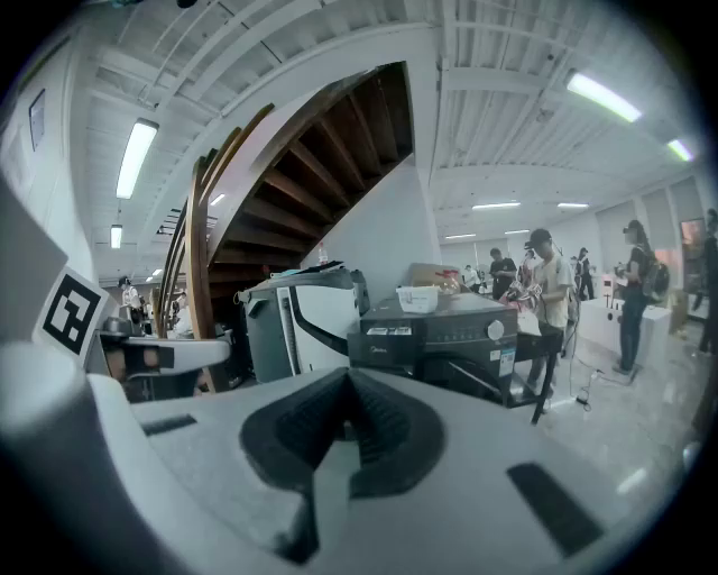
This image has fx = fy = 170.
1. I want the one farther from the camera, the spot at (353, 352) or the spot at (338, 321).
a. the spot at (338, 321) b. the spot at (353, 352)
a
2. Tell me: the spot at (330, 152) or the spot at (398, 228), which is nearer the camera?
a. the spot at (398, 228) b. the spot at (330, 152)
b
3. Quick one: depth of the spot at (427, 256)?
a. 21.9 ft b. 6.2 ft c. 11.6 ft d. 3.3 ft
b
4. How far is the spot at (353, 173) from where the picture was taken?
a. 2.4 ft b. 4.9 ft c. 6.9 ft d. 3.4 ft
b
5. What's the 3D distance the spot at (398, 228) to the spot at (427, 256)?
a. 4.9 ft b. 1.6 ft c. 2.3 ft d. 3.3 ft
b
